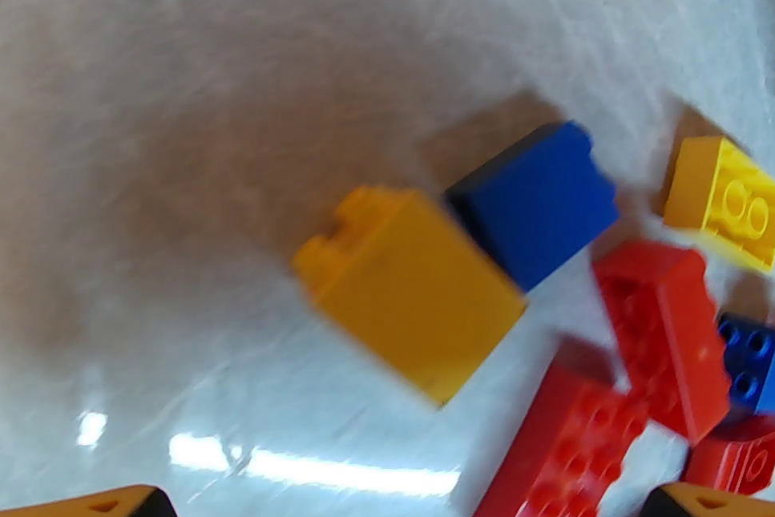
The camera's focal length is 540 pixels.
Planning a pinch grasp: is the yellow lego near <398, 276> narrower than the 2 centimetres finger gap? (Y/N) Answer: N
What would the yellow lego near <398, 276> measure tip to tip, in centimetres? Answer: 4.5
Between the yellow lego near <398, 276> and the blue lego near <768, 362>, which is nearer the lens? Answer: yellow lego
